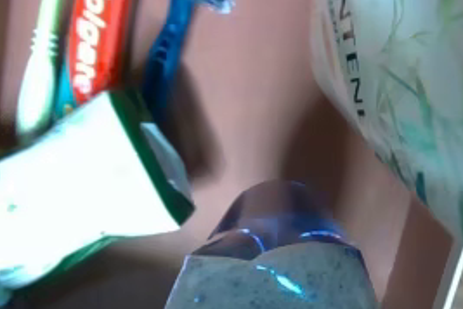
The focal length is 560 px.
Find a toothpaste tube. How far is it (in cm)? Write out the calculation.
Pixel: (97, 19)
Edge pixels: (73, 12), (129, 21)
Size in the image = √((129 − 73)² + (21 − 12)²) = 57 px
True size ≈ 2.2 cm
Depth = focal length × true size / size in the image = 560 × 2.2 / 57 = 21.6 cm
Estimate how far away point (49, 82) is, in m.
0.231
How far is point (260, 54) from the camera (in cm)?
23.5
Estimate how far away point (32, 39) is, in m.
0.227
